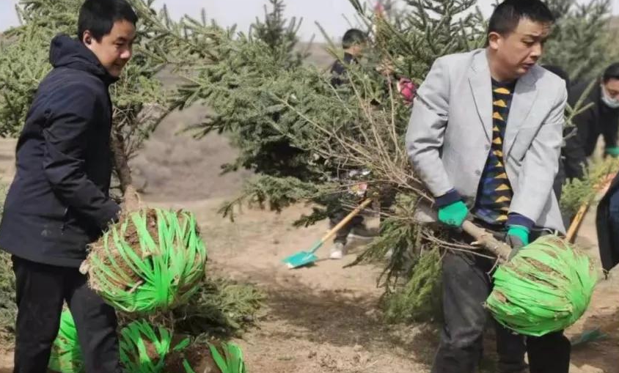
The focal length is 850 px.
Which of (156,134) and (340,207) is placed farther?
(156,134)

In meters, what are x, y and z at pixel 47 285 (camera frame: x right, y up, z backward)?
(-1.06, -0.40, -3.48)

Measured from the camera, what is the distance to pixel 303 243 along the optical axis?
335 inches

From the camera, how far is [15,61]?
474cm

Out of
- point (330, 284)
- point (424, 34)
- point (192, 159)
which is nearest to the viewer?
point (424, 34)

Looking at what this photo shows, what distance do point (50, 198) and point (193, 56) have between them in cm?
205

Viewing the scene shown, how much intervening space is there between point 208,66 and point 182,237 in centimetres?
200

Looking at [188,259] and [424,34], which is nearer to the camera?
[188,259]

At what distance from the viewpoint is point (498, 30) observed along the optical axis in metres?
3.57

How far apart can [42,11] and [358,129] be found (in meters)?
2.16

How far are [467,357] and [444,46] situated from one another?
1.85 meters

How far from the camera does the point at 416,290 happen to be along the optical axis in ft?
16.3

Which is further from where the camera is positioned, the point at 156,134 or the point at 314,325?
the point at 156,134

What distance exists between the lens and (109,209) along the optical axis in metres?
3.39

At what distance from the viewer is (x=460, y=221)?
139 inches

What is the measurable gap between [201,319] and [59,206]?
5.75 ft

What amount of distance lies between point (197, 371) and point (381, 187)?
1286 mm

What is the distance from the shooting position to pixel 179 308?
4.87 meters

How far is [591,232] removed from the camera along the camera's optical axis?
8.94 metres

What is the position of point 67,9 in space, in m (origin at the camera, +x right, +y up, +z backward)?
(-1.46, 1.06, -5.20)

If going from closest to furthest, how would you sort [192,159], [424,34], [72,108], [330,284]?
[72,108] → [424,34] → [330,284] → [192,159]

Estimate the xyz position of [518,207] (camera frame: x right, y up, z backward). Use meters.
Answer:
(0.86, -0.09, -3.49)

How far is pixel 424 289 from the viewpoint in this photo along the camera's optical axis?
15.7ft
